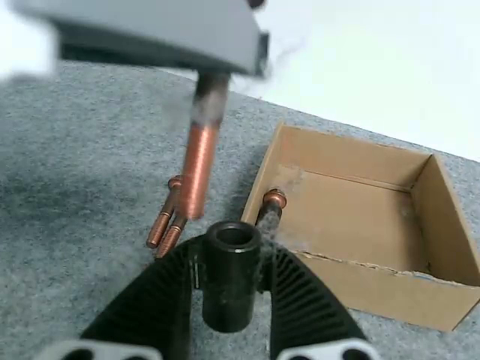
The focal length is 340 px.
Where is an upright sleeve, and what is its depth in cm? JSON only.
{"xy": [231, 277], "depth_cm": 10.8}
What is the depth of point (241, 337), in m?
0.211
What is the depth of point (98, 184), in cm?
30.9
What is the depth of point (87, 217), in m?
0.276
